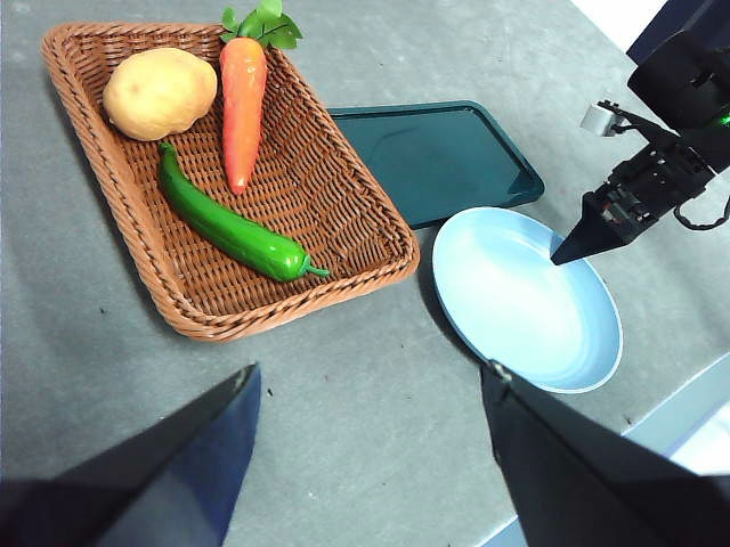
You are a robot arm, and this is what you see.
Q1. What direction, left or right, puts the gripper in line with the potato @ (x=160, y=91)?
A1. From the hand's current position, the potato @ (x=160, y=91) is to the left.

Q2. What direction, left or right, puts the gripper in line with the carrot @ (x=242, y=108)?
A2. From the hand's current position, the carrot @ (x=242, y=108) is to the left.

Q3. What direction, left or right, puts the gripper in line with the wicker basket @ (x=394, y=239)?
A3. From the hand's current position, the wicker basket @ (x=394, y=239) is to the right.

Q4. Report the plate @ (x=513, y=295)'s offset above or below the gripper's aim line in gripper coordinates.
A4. For the arm to point straight at the plate @ (x=513, y=295), its up/down shift in the gripper frame is 12.1 centimeters down.

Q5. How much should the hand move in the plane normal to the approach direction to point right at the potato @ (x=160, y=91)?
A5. To line the gripper up with the potato @ (x=160, y=91) in its own frame, it should move 16.1 centimeters left and 6.3 centimeters up.

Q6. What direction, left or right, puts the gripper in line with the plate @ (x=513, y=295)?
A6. From the hand's current position, the plate @ (x=513, y=295) is to the right.

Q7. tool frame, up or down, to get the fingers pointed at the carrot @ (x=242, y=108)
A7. In the gripper frame, pointing straight at the carrot @ (x=242, y=108) requires the gripper to move up.

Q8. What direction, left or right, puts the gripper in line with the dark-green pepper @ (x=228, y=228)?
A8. From the hand's current position, the dark-green pepper @ (x=228, y=228) is to the left.

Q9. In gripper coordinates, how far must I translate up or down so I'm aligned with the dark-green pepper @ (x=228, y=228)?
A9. The TCP, moving up or down in the gripper's own frame to center on the dark-green pepper @ (x=228, y=228), needs to go 2.8 centimeters down.

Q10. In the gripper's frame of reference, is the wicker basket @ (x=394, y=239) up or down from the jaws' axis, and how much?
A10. For the arm to point straight at the wicker basket @ (x=394, y=239), its up/down shift in the gripper's frame is 4.3 centimeters down.

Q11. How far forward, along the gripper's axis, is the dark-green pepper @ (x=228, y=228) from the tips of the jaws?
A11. For the fingertips to be even with the dark-green pepper @ (x=228, y=228), the arm must advance 24.6 centimeters.

